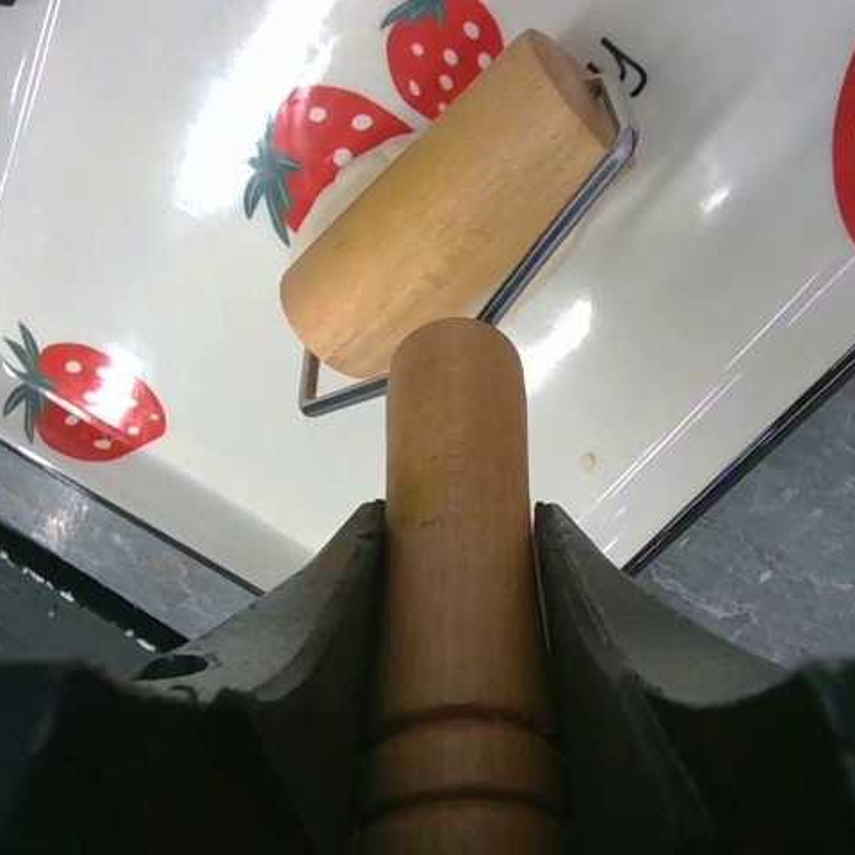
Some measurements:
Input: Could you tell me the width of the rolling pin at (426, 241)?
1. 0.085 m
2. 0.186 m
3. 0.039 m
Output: 3
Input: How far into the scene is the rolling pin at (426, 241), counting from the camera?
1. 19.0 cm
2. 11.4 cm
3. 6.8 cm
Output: 1
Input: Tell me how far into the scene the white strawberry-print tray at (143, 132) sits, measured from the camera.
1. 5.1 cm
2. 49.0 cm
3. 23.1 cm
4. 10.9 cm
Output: 3
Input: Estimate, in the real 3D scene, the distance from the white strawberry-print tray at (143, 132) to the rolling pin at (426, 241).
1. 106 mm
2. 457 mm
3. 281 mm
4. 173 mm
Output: 1
